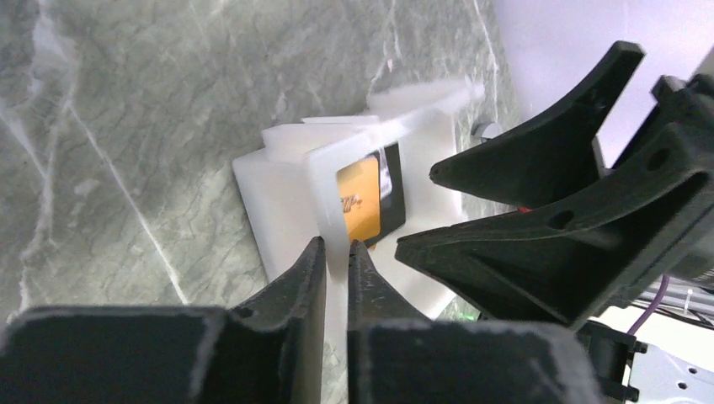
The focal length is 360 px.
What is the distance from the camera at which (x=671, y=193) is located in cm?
10.6

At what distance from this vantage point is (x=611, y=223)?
0.121 m

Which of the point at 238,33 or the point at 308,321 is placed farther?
the point at 238,33

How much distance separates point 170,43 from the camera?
0.546 ft

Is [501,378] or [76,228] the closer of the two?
[501,378]

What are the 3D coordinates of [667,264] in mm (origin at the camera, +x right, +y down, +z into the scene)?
(98, 19, 113)

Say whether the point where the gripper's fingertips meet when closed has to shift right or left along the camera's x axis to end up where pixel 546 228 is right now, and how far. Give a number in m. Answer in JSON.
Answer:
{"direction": "right", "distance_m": 0.075}

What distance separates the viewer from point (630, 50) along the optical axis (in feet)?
0.546

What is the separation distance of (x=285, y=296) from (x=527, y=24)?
484 mm

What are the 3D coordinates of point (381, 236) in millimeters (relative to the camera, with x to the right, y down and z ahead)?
(19, 23, 264)

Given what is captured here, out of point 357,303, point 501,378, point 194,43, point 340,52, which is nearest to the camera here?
point 501,378

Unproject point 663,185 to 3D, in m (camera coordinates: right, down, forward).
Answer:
(0.086, -0.005, 0.101)

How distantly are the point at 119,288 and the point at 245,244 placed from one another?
0.064 metres

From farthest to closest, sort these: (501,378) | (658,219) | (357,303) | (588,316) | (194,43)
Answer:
(194,43) → (588,316) → (658,219) → (357,303) → (501,378)

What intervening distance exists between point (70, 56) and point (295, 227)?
0.369 feet

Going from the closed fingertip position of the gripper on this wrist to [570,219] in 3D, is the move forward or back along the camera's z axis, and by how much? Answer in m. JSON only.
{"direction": "back", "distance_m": 0.020}

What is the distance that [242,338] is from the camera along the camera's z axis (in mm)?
41

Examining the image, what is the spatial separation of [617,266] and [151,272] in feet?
0.630

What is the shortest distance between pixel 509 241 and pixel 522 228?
0.037ft

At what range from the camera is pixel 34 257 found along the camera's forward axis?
0.458ft

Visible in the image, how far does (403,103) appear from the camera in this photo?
0.258m

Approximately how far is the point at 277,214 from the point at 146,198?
6.0cm

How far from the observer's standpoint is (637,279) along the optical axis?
4.75 inches

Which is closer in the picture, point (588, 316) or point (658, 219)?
point (658, 219)

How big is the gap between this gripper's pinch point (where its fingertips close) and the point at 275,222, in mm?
49

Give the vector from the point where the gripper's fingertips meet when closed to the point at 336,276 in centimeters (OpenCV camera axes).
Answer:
(-0.2, 1.3, 0.2)

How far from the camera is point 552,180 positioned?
0.211 m
